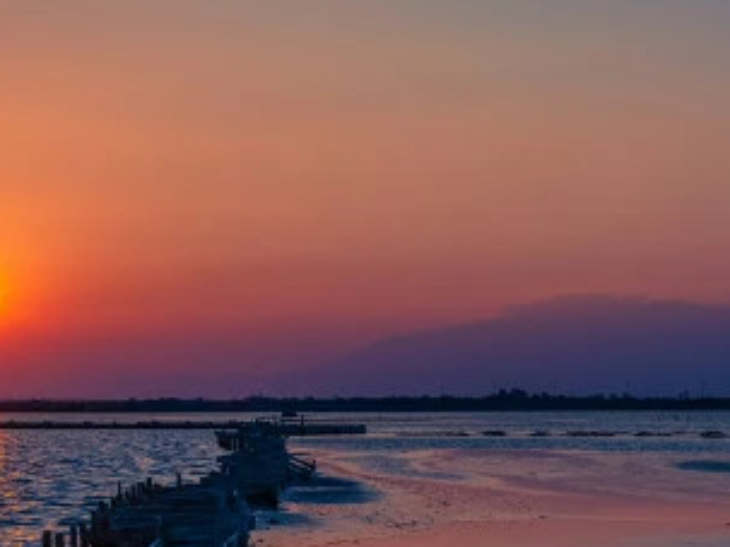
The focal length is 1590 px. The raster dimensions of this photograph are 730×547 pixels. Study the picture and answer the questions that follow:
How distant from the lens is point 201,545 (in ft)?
104

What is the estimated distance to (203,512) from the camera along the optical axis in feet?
122

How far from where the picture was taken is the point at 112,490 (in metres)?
64.7

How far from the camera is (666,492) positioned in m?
57.2

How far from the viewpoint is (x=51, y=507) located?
189 ft

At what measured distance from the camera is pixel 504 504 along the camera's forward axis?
51975 mm

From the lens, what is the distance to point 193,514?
121ft

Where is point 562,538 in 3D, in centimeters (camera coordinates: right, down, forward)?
(495, 664, 3927)

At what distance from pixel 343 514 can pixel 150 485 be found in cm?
595

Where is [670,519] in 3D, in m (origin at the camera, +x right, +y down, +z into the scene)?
(8.80, 7.06, 44.97)

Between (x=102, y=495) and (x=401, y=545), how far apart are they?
26.8m

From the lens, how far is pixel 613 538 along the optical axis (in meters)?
39.1

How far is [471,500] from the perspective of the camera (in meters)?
54.4

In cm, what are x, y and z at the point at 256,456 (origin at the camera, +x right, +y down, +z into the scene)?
(-437, 741, 6397)
